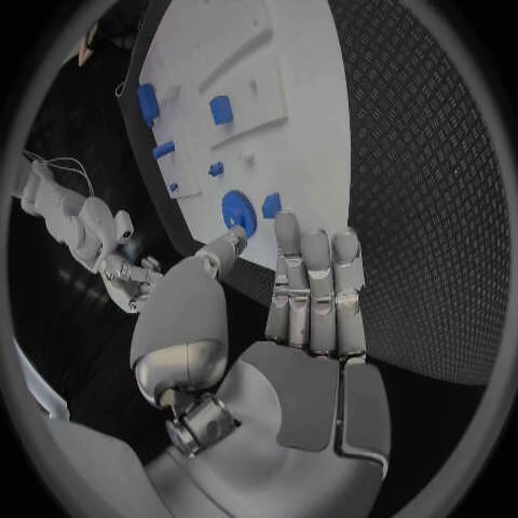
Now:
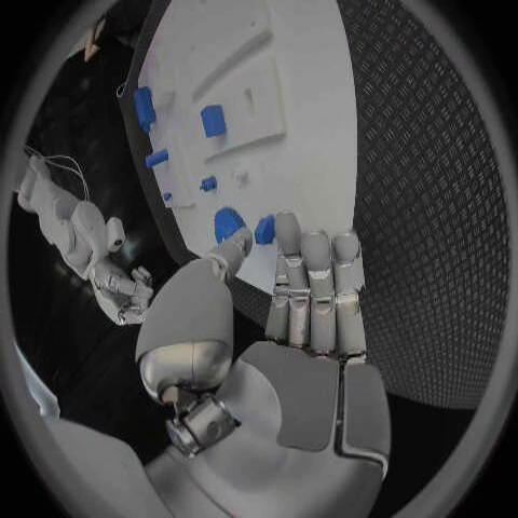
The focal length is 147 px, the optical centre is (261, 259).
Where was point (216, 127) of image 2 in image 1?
[223, 116]
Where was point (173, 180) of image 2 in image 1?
[179, 170]
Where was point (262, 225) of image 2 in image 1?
[269, 200]
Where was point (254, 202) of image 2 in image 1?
[259, 182]
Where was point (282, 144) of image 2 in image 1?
[284, 127]
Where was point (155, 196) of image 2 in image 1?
[160, 189]
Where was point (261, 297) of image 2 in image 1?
[268, 275]
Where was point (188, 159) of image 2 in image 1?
[195, 147]
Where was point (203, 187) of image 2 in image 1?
[211, 172]
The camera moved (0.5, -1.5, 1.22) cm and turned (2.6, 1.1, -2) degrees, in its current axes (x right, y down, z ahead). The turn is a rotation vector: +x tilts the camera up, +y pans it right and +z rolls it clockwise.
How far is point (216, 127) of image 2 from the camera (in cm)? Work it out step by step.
Match in image 1: (223, 116)
Lens distortion: too large to triangulate
Depth by eye ≈ 10.6 cm
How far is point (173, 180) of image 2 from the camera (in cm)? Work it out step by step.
Match in image 1: (179, 170)
Lens distortion: too large to triangulate
Depth by eye ≈ 21.6 cm
